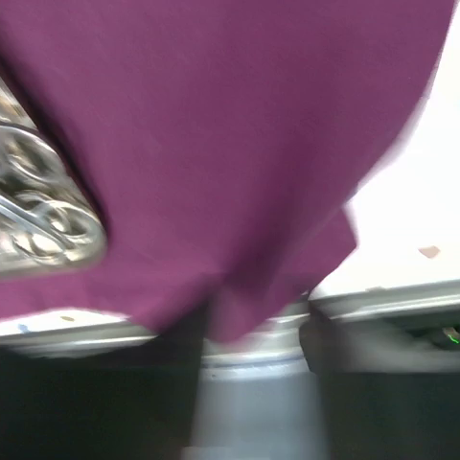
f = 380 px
Query: Can you tell me the distance from the gripper's fingers to the cloth at pixel (220, 125) (centimeters)? Return JSON.
Result: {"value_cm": 6.4}
Query: Which way to the shiny silver tray at pixel (20, 218) from the tool tip, left or right? Return JSON.
Result: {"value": "left"}
